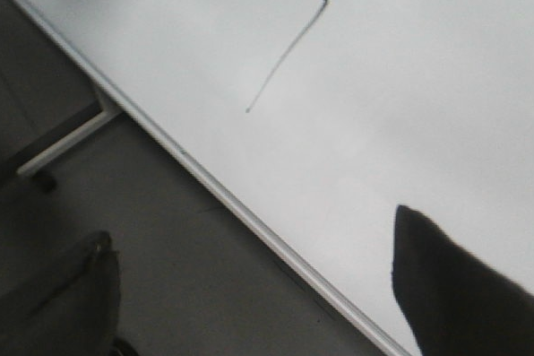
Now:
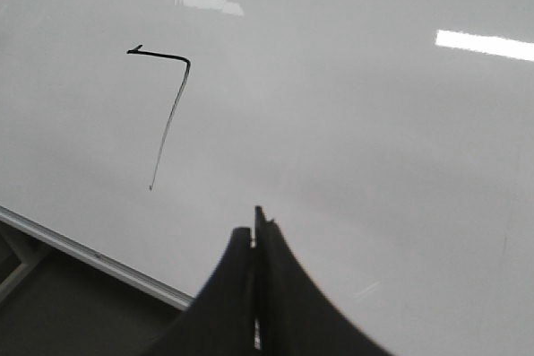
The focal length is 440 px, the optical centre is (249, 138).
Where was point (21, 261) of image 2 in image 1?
[102, 109]
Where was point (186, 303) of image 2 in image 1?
[250, 222]
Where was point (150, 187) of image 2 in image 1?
[247, 110]
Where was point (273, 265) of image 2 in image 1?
on the gripper
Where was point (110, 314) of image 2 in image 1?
[168, 179]
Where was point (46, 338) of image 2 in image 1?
[111, 181]
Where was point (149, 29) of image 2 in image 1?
out of view
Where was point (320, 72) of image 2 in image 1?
[468, 60]
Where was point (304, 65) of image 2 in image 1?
[453, 47]
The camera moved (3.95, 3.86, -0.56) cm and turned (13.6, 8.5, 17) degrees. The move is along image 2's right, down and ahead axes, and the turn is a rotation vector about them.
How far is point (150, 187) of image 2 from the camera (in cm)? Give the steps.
Match in image 1: (247, 110)
Lens distortion: small
Without the rotation = (247, 110) rotated by (-13.6, -8.5, -17) degrees = (189, 226)
Disparity in x = 189 - 150 = 39 px
Pixels from centre = 189 - 249 = -60 px
Depth = (focal length · move right - pixels from centre · move ahead) / disparity = (440 · 3.95 - (-60) · (-0.56)) / 39 = (1738 - 33.6) / 39 = 1704.4 / 39 = 43.7 cm
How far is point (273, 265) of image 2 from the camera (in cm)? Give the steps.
Match in image 1: it moves with the camera, so can't triangulate
Depth by eye ≈ 9.0 cm
